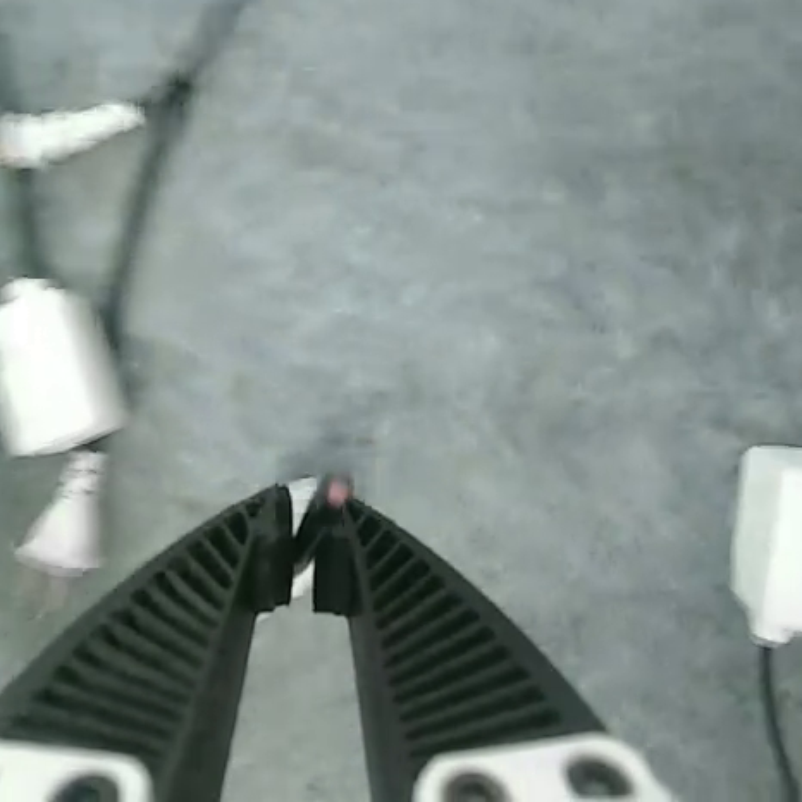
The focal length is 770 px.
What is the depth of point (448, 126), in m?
0.252
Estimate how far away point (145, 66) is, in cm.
26.2
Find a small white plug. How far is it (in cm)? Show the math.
Location: (28, 140)
Edges: (52, 112), (57, 160)
Size in pixels = √((57 - 52)² + (160 - 112)²) = 48 px
Physical size ≈ 1.6 cm
Distance = focal length × physical size / size in pixels = 770 × 1.6 / 48 = 25.7 cm
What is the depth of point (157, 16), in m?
0.261
